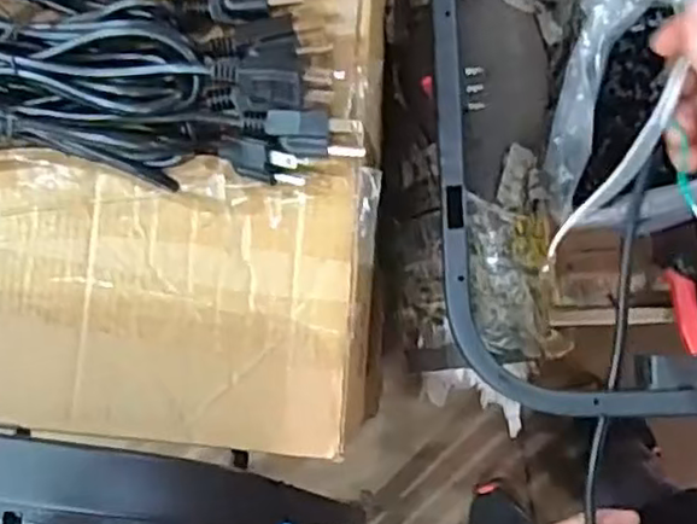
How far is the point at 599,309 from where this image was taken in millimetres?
737

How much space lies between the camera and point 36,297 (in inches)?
18.86

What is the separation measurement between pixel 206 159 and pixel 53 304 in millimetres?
129

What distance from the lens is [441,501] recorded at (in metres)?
1.327

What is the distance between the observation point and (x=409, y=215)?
546 mm

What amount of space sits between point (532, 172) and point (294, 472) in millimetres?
917

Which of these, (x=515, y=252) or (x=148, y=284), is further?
(x=515, y=252)

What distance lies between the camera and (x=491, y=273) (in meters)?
0.515

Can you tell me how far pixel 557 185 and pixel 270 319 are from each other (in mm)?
234

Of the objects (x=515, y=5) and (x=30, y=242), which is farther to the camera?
(x=515, y=5)

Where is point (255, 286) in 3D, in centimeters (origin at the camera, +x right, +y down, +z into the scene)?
(-5.5, 1.5, 46.4)

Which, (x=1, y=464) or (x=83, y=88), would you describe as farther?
(x=83, y=88)

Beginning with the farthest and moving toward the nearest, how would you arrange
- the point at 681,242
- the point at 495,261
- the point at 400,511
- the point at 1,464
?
the point at 400,511
the point at 681,242
the point at 495,261
the point at 1,464

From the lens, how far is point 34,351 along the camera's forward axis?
47.5 centimetres

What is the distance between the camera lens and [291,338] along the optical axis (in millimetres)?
456

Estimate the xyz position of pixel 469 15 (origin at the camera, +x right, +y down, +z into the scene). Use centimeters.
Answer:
(7.7, -15.7, 53.0)

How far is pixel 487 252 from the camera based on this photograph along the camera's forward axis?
51.7cm

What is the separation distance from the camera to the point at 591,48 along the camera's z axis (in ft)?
1.811

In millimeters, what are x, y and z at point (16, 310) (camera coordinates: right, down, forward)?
(-205, 31, 479)

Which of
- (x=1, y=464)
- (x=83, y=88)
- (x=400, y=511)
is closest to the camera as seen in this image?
(x=1, y=464)

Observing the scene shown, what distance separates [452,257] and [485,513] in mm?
947

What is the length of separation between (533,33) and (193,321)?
30.1 centimetres

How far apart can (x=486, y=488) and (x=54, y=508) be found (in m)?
1.062
